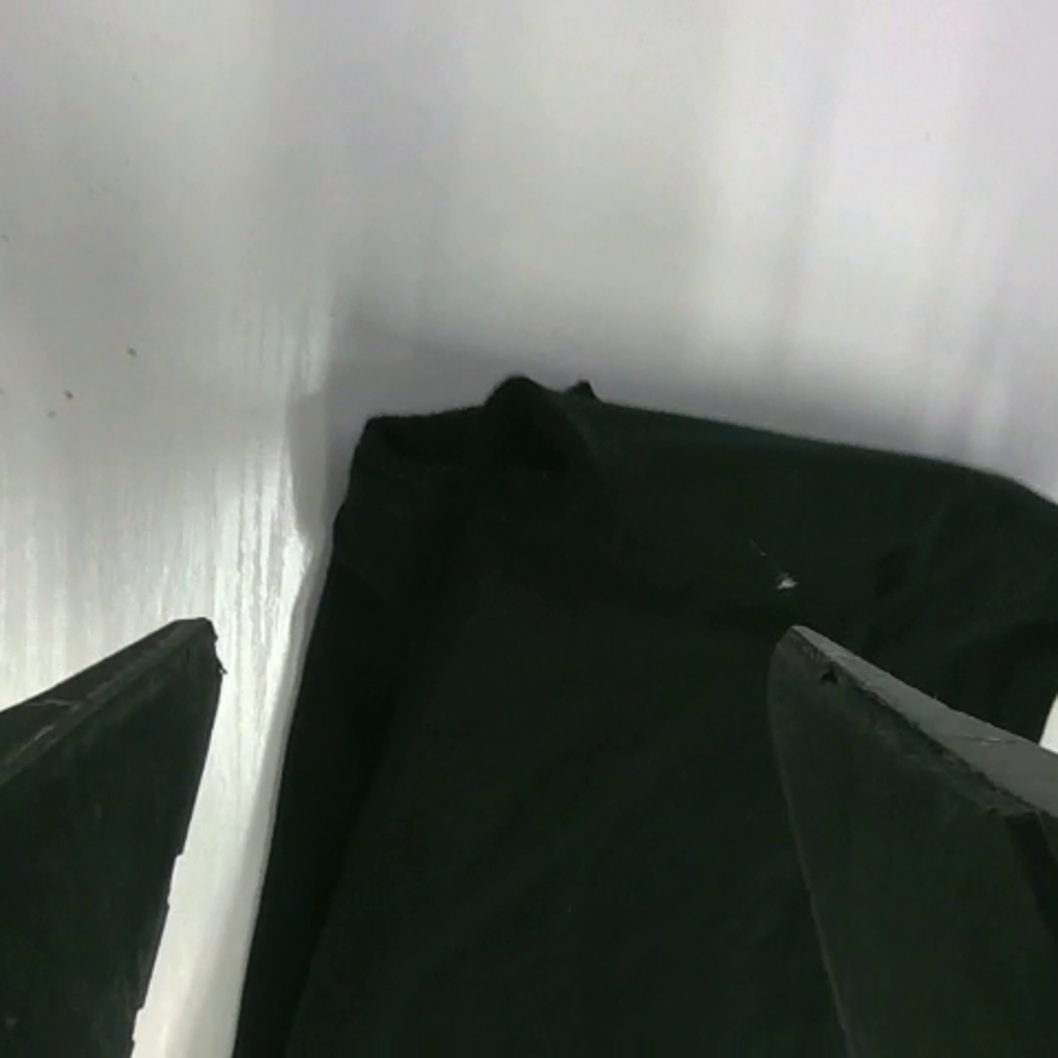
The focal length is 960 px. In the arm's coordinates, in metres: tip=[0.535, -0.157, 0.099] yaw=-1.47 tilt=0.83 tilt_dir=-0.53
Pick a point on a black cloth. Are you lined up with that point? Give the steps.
Black cloth: pixel (534, 891)
Spot straight below the gripper: (304, 554)
Error right in the picture ≈ 0.064 m
Error up in the picture ≈ -0.108 m
Picture right, in the arm's axes = (cos(yaw), sin(yaw)) = (cos(-1.47), sin(-1.47)) = (0.101, -0.995)
Picture up, in the arm's axes = (-sin(yaw), cos(yaw)) = (0.995, 0.101)
Move = error right × picture right + error up × picture up = 0.064 × (0.101, -0.995) + (-0.108) × (0.995, 0.101) = (-0.101, -0.075) m
Target = tip + move = (0.535, -0.157) + (-0.101, -0.075) = (0.434, -0.232) m
Length of the move = √((-0.101)² + (-0.075)²) = 0.126 m
Lined up (within 0.02 m)? 0.126 ≥ 0.02, so no
